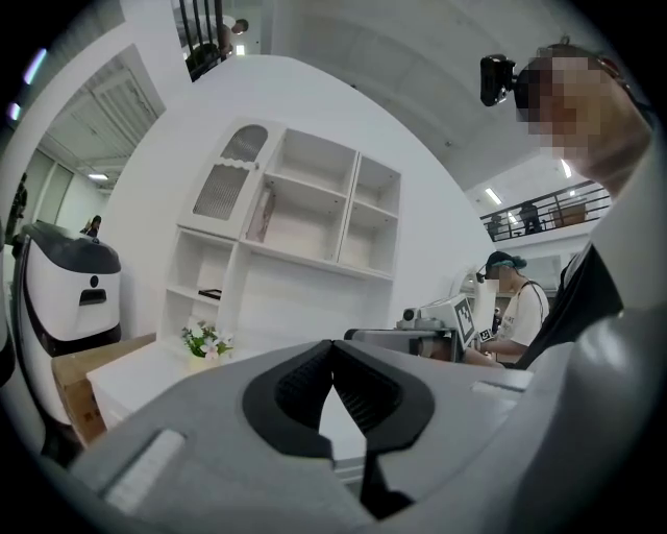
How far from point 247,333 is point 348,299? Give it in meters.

0.590 m.

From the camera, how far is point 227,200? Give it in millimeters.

556 mm.

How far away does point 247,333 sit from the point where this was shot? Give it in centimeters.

73.5 cm.

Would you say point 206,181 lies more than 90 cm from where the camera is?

Nope.

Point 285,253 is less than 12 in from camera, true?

Nope.

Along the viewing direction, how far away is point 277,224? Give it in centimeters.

84.1 cm.

